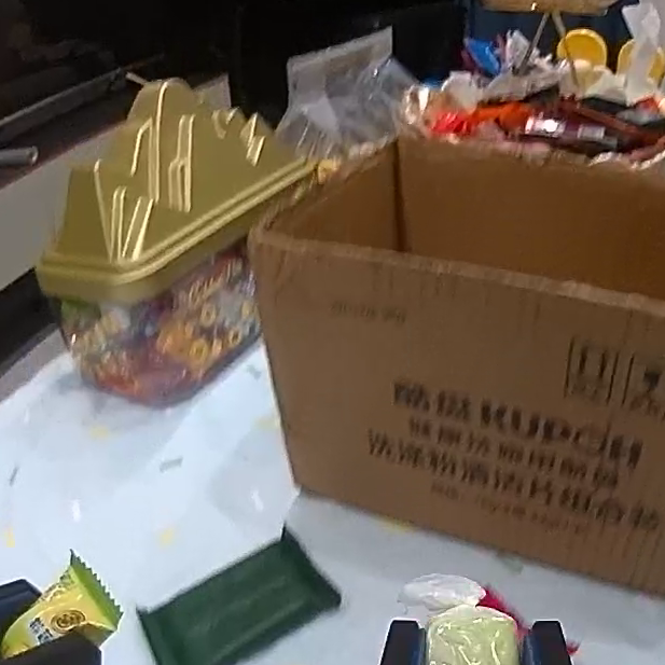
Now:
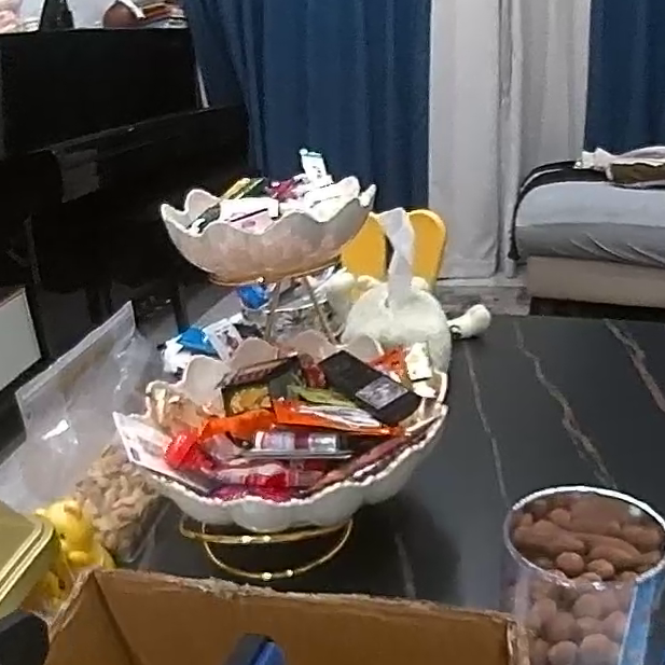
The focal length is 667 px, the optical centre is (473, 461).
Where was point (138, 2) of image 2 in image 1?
out of view
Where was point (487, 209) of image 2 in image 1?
out of view
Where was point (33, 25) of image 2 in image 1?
out of view
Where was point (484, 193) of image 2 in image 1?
out of view
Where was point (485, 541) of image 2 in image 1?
out of view
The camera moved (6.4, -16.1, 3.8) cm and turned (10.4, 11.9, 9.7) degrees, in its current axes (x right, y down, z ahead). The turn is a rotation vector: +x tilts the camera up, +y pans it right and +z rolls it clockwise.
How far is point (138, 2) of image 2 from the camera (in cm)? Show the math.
Match in image 1: out of view, so can't triangulate
Depth by eye ≈ 185.2 cm
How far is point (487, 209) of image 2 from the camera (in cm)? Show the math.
Match in image 1: out of view, so can't triangulate
Depth by eye ≈ 239.3 cm
